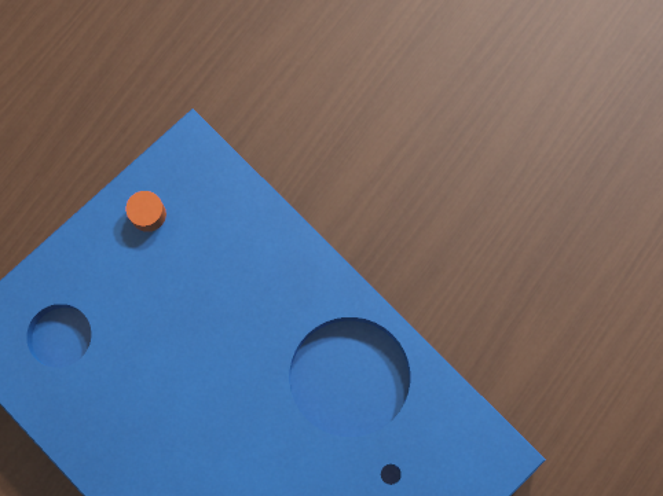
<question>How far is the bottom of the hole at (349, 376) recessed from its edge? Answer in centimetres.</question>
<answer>0.6 cm.</answer>
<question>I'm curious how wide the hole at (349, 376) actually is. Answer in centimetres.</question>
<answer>3.5 cm.</answer>
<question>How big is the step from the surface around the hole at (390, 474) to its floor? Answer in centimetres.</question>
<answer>0.6 cm.</answer>
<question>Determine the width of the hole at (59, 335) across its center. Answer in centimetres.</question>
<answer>1.9 cm.</answer>
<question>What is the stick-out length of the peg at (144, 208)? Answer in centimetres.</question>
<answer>0.6 cm.</answer>
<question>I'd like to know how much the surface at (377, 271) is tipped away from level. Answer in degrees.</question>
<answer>0°.</answer>
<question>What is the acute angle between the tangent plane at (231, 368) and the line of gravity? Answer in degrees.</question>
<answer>90°.</answer>
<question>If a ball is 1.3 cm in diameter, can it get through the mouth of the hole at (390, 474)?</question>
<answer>No.</answer>
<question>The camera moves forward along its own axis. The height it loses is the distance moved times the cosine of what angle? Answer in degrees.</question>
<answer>15°.</answer>
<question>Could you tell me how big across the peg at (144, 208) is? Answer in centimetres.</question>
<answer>1.0 cm.</answer>
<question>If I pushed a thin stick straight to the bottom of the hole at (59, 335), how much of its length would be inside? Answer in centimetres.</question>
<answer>0.5 cm.</answer>
